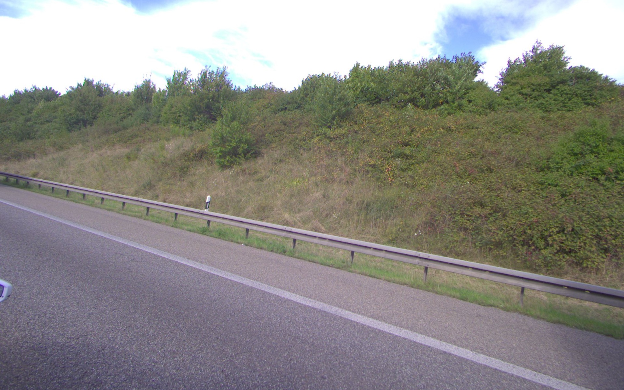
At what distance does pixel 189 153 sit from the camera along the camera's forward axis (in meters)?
24.5

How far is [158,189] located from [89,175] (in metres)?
10.8

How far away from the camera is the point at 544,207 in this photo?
32.5 ft

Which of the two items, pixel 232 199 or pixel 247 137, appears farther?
pixel 247 137

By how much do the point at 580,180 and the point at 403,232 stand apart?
5865 millimetres

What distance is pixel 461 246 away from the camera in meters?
10.7

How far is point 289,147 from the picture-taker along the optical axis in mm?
22247

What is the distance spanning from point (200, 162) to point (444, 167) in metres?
17.2

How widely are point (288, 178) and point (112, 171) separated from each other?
1631 centimetres

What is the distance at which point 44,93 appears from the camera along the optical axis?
60.7m

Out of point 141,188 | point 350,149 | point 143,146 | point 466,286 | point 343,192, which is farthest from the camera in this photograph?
point 143,146

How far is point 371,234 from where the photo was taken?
40.5 ft

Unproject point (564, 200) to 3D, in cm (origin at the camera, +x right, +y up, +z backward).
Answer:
(788, 10, -1005)

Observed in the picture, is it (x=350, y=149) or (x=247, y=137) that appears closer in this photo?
(x=350, y=149)

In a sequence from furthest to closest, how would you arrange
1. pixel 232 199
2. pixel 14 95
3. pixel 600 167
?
pixel 14 95 → pixel 232 199 → pixel 600 167

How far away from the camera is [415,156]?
17.1m

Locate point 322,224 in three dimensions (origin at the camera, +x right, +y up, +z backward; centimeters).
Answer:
(40, -82, -1361)

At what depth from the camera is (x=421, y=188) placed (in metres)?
14.6

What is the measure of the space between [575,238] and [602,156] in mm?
3962

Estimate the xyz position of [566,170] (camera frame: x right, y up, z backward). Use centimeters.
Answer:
(902, 115, -1144)

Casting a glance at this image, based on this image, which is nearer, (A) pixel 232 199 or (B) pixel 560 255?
(B) pixel 560 255

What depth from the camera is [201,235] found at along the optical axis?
35.0ft

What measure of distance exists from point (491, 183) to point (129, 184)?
71.1ft
